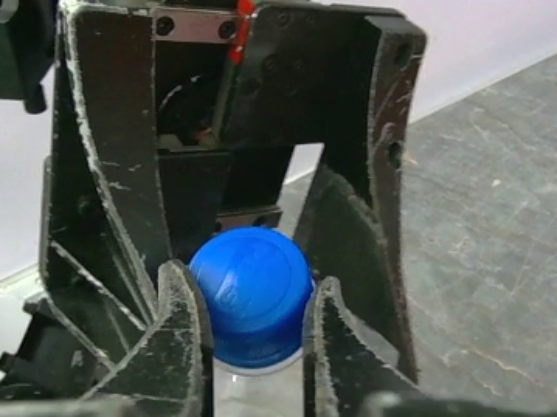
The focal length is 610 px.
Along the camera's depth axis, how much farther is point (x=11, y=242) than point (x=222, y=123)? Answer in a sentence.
Taking point (x=222, y=123) as the reference, point (x=11, y=242) is farther away by 54.5 centimetres.

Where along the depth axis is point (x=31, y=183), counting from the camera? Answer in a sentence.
The range from the camera to point (x=31, y=183) is 70.2 centimetres.

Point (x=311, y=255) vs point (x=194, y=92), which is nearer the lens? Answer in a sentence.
Of the two, point (x=311, y=255) and point (x=194, y=92), the one nearest the camera is point (x=194, y=92).

